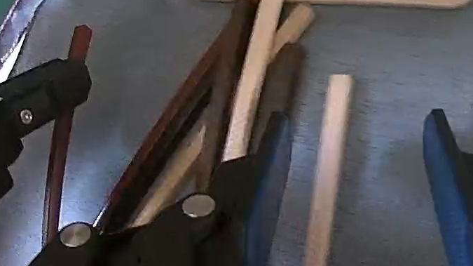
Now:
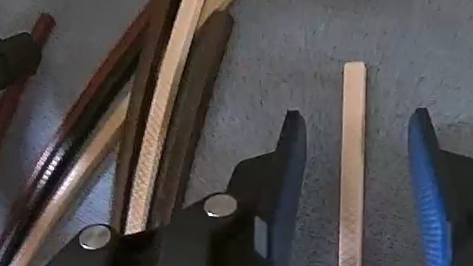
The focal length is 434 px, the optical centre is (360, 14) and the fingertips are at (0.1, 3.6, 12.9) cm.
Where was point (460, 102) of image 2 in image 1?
out of view
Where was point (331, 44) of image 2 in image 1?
[403, 70]
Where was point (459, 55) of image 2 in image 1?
out of view
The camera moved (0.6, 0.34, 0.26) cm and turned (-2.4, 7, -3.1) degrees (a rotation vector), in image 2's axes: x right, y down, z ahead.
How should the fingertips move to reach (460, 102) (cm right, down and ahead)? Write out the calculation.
Match in image 1: out of view, so can't triangulate
Depth by eye ≈ 13.6 cm
Right of the camera ≈ 3.2 cm
Down from the camera ≈ 2.9 cm
From the fingertips = (right, down, depth) − fingertips = (3.2, 2.9, 13.6) − (0.1, 3.6, 12.9) = (3.1, -0.7, 0.7) cm
Would closing now pinch that exact spot? maybe
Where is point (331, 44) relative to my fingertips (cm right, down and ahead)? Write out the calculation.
Match in image 1: (403, 70)
Lens distortion: too large to triangulate
Depth by eye ≈ 15.1 cm
Right of the camera = (x − centre x) × depth / focal length = (331 − 360) × 15.1 / 434 = -1.0 cm
Down from the camera = (y − centre y) × depth / focal length = (44 − 14) × 15.1 / 434 = 1.0 cm
From the fingertips = (right, down, depth) − fingertips = (-1.0, 1.0, 15.1) − (0.1, 3.6, 12.9) = (-1.1, -2.6, 2.2) cm
Would closing now pinch that exact spot? no
